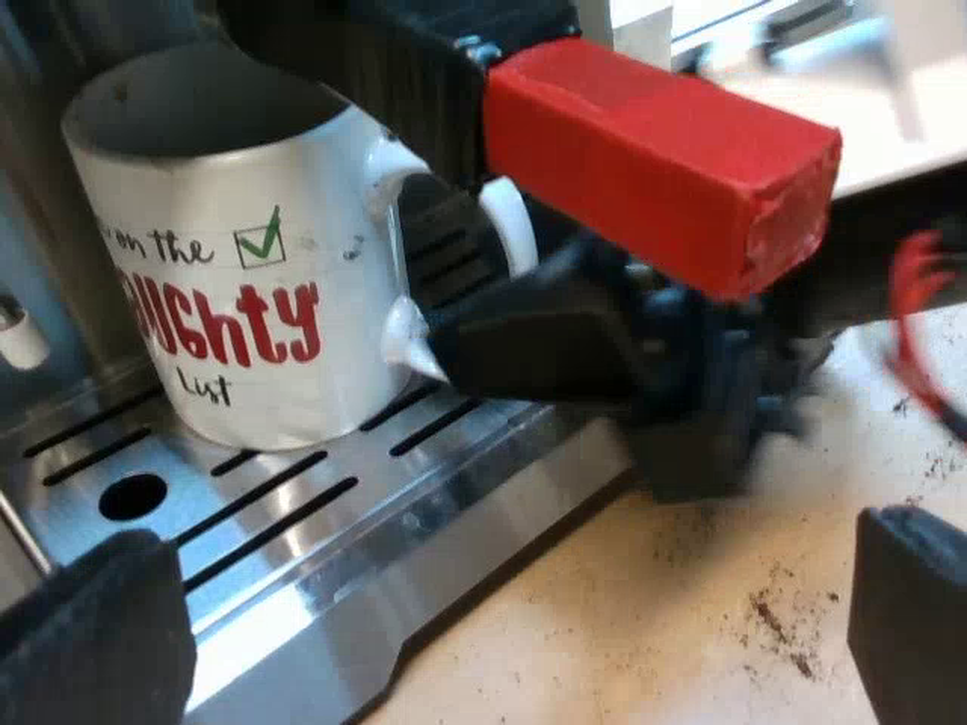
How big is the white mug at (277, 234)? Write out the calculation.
True size ≈ 11.7 cm
Edges: (204, 44), (352, 429)
Size in pixels = √((352 - 204)² + (429 - 44)²) = 412 px
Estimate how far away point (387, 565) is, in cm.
24.3
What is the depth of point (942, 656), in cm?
9.6
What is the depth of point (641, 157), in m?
0.11
